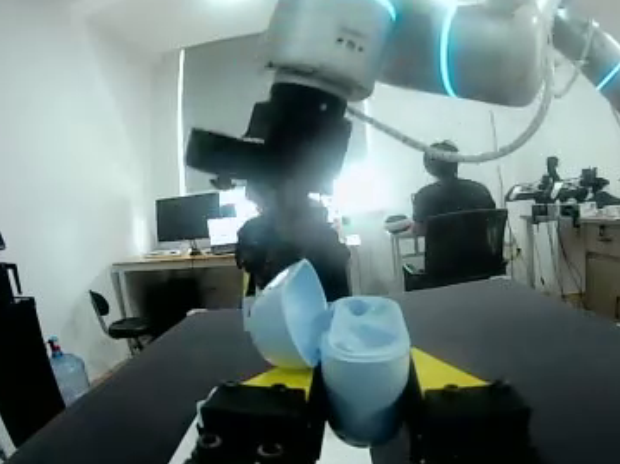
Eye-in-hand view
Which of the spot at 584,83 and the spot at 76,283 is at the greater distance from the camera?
The spot at 584,83
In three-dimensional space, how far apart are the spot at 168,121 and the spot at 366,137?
1.66 metres
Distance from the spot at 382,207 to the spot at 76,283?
2.19 metres
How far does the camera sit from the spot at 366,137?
2.69 metres
